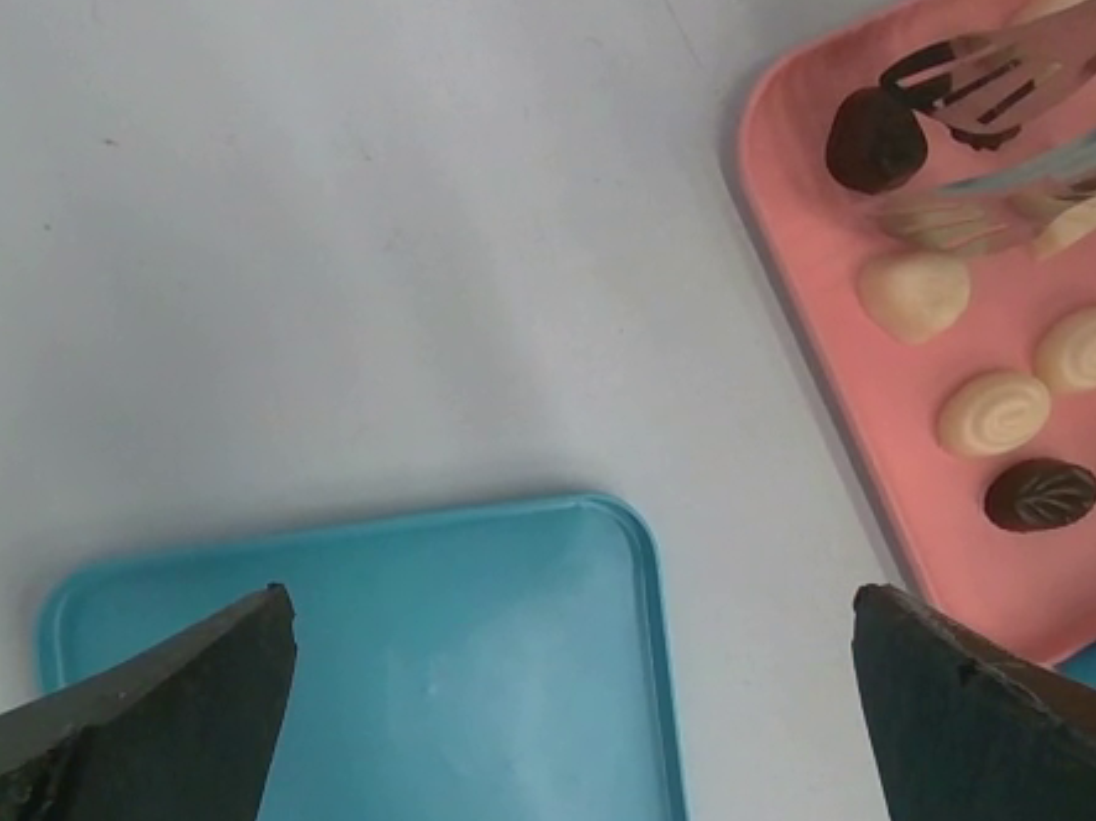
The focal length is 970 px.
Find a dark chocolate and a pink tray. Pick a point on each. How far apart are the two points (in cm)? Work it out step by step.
Dark chocolate: at (874, 139), depth ≈ 30.7 cm
Pink tray: at (795, 213), depth ≈ 31.3 cm
Gap across the image ≈ 3.3 cm
Depth gap = 31.3 - 30.7 = 0.6 cm
Distance = √(gap across the image² + depth gap²) = √(3.3² + 0.6²) = 3.4 cm
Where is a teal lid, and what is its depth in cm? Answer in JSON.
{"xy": [449, 733], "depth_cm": 30.7}
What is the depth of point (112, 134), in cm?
28.0
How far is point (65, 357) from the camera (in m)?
0.28
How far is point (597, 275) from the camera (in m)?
0.31
